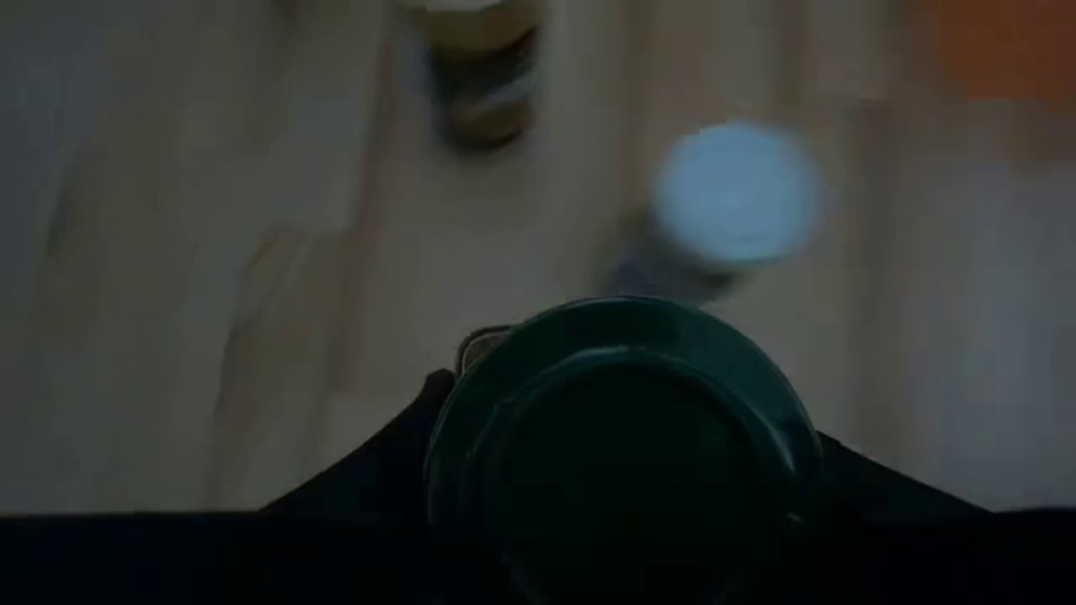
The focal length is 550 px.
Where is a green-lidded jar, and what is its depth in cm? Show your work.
Position in the image: (626, 459)
Opposite edges: (429, 450), (817, 450)
Apparent size = 817 - 429 = 388 px
Actual size ≈ 4.8 cm
Distance from the camera = focal length * actual size / apparent size = 550 * 4.8 / 388 = 6.8 cm
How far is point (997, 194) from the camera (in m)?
0.294
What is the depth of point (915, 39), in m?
0.310
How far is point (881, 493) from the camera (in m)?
0.062
